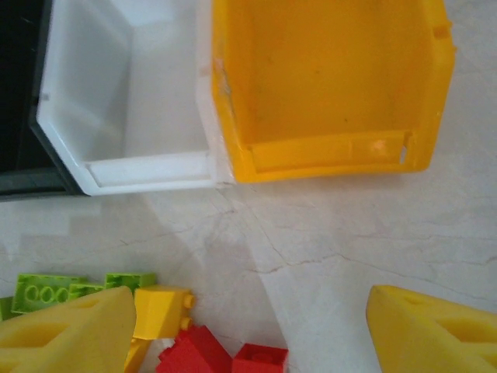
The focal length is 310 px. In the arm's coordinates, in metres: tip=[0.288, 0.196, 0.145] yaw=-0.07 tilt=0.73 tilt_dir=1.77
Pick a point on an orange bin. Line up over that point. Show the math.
Orange bin: at (330, 87)
Going straight down, the gripper lands at: (292, 279)
Error right in the picture ≈ 0.037 m
Error up in the picture ≈ 0.141 m
Picture right, in the arm's axes = (cos(yaw), sin(yaw)) = (cos(-0.07), sin(-0.07)) = (0.998, -0.070)
Picture up, in the arm's axes = (-sin(yaw), cos(yaw)) = (0.070, 0.998)
Move = error right * picture right + error up * picture up = 0.037 * (0.998, -0.070) + 0.141 * (0.070, 0.998) = (0.047, 0.138) m
New position = tip + move = (0.288, 0.196) + (0.047, 0.138) = (0.335, 0.334) m
Length of the move = sqrt(0.047^2 + 0.138^2) = 0.146 m
Already lined up (within 0.02 m)? 0.146 >= 0.02, so no
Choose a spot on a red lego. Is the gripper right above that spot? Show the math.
Red lego: at (254, 359)
Going straight down, the gripper lands at: (292, 279)
Error right in the picture ≈ -0.024 m
Error up in the picture ≈ -0.047 m
Picture right, in the arm's axes = (cos(yaw), sin(yaw)) = (cos(-0.07), sin(-0.07)) = (0.998, -0.070)
Picture up, in the arm's axes = (-sin(yaw), cos(yaw)) = (0.070, 0.998)
Move = error right * picture right + error up * picture up = -0.024 * (0.998, -0.070) + (-0.047) * (0.070, 0.998) = (-0.027, -0.045) m
New position = tip + move = (0.288, 0.196) + (-0.027, -0.045) = (0.261, 0.151) m
Length of the move = sqrt((-0.027)^2 + (-0.045)^2) = 0.052 m
Lined up (within 0.02 m)? 0.052 >= 0.02, so no
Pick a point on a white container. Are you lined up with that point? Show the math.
White container: at (119, 116)
Going straight down, the gripper lands at: (292, 279)
Error right in the picture ≈ -0.142 m
Error up in the picture ≈ 0.138 m
Picture right, in the arm's axes = (cos(yaw), sin(yaw)) = (cos(-0.07), sin(-0.07)) = (0.998, -0.070)
Picture up, in the arm's axes = (-sin(yaw), cos(yaw)) = (0.070, 0.998)
Move = error right * picture right + error up * picture up = -0.142 * (0.998, -0.070) + 0.138 * (0.070, 0.998) = (-0.132, 0.148) m
New position = tip + move = (0.288, 0.196) + (-0.132, 0.148) = (0.156, 0.344) m
Length of the move = sqrt((-0.132)^2 + 0.148^2) = 0.198 m
Lined up (within 0.02 m)? 0.198 >= 0.02, so no
